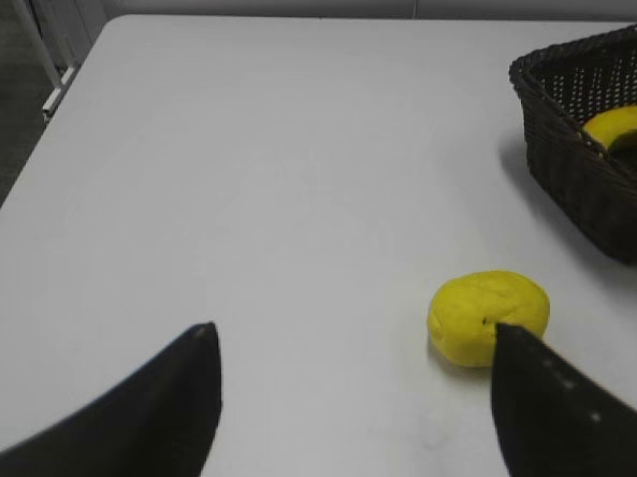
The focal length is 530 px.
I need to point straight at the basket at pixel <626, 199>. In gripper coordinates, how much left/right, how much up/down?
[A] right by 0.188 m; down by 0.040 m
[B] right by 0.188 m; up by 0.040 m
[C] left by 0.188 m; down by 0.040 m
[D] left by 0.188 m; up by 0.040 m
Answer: [A] right by 0.188 m; down by 0.040 m
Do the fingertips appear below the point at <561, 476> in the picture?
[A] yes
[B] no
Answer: [B] no
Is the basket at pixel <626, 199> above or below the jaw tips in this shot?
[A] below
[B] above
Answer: [B] above
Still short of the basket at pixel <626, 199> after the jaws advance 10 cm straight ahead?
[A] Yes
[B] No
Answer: [A] Yes
